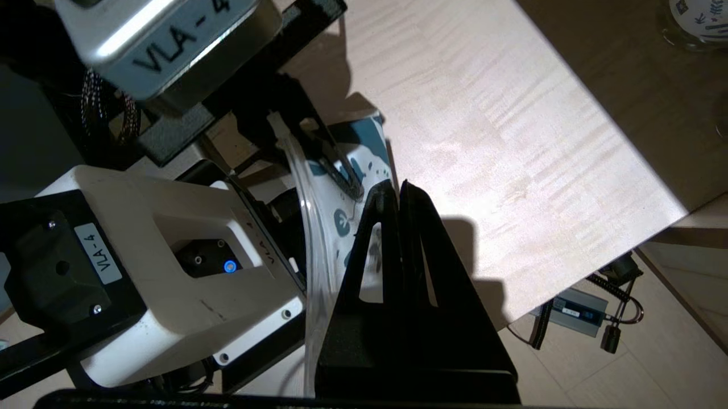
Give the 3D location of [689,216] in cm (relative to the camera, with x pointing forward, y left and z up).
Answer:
(27.9, -24.6, -0.9)

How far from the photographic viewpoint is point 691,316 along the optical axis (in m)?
0.914

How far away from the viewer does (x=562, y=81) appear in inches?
11.92

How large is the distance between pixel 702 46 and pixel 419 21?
0.215 meters

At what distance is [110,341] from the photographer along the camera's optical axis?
0.210 metres

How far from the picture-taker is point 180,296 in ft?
0.812

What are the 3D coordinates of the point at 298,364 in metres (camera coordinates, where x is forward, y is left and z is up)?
(0.419, 0.078, -0.183)

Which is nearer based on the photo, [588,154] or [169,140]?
[169,140]

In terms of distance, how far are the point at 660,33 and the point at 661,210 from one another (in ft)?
0.461

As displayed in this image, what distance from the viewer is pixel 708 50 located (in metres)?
0.281

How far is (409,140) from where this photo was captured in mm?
323

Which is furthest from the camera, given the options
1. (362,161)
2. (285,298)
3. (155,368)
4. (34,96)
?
(34,96)

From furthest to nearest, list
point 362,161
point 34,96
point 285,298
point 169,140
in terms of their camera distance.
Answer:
point 34,96, point 285,298, point 362,161, point 169,140

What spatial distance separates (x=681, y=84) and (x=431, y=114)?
194 millimetres

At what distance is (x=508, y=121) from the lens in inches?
12.17

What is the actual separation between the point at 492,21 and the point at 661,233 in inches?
8.86

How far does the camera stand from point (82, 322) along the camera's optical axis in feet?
0.628

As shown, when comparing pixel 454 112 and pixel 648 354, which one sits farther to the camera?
pixel 648 354

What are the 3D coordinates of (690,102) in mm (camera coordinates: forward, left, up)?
(285, -251, 79)

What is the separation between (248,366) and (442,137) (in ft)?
1.128

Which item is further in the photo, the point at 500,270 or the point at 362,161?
the point at 500,270

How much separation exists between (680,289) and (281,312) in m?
0.966

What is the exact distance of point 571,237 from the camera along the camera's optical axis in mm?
296
